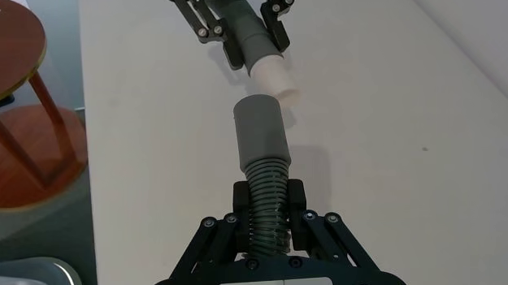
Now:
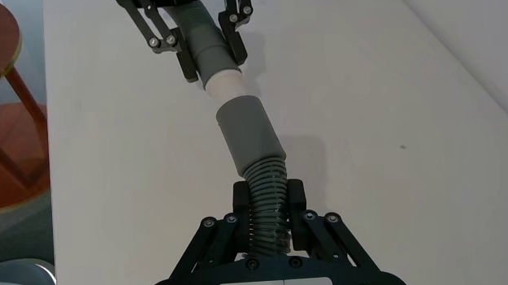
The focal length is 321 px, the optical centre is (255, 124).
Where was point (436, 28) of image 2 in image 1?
[456, 32]
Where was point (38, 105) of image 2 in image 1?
[57, 107]
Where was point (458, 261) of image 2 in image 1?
[484, 259]
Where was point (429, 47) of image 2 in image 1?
[450, 50]
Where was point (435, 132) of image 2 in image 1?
[458, 133]
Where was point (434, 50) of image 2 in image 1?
[455, 54]
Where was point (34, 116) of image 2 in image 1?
[53, 118]
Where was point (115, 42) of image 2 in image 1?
[147, 42]
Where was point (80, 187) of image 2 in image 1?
[117, 178]
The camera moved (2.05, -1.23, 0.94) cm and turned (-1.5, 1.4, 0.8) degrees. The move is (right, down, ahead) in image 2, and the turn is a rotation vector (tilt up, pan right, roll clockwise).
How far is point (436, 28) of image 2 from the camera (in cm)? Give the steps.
Same point in image 1: (456, 32)
Lens distortion: small
Corrected for the turn = (456, 32) rotated by (1.5, -1.4, -0.8) degrees = (445, 22)
Parallax in x = 445 - 436 = 9 px, too small to triangulate
Depth ≈ 44.6 cm
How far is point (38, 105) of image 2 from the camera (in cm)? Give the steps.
Same point in image 1: (57, 107)
Lens distortion: small
Corrected for the turn = (57, 107) rotated by (1.5, -1.4, -0.8) degrees = (45, 101)
Parallax in x = 45 - 38 = 7 px, too small to triangulate
Depth ≈ 106.1 cm
